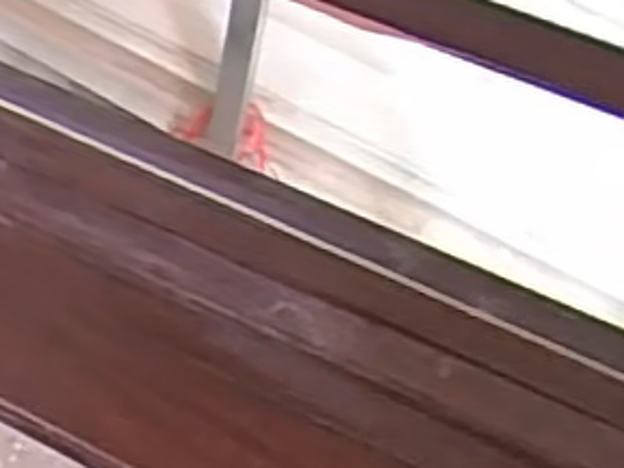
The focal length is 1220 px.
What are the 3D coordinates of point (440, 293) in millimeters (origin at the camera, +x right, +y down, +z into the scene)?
(43, 20, 411)

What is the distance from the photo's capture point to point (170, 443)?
1.146 feet

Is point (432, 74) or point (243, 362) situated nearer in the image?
point (243, 362)

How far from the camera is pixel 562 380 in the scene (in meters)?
0.387

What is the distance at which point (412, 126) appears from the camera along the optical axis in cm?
179.4

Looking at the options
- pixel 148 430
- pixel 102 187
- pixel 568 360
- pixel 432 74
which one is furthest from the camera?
pixel 432 74

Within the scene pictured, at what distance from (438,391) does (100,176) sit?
0.491 ft

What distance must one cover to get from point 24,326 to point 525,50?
266 millimetres

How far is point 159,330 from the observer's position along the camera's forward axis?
393mm

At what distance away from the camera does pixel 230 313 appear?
40.0cm

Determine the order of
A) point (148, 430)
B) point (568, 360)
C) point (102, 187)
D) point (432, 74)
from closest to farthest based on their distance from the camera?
point (148, 430) < point (568, 360) < point (102, 187) < point (432, 74)

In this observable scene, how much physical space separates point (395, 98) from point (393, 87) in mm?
18

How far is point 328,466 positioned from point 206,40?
1.529 meters

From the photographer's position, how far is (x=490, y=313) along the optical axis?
407mm

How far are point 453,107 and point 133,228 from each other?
4.425 feet

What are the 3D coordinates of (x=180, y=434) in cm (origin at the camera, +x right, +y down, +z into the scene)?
(-3.8, 5.9, 35.3)

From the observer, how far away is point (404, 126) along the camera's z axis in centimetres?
180.1

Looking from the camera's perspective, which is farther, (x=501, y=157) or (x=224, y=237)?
(x=501, y=157)

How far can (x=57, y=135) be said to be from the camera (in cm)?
45.7

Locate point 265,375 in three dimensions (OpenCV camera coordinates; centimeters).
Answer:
(-1.5, 4.5, 38.3)

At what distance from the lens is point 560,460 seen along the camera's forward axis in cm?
36.6

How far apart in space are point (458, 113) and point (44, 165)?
4.366 ft
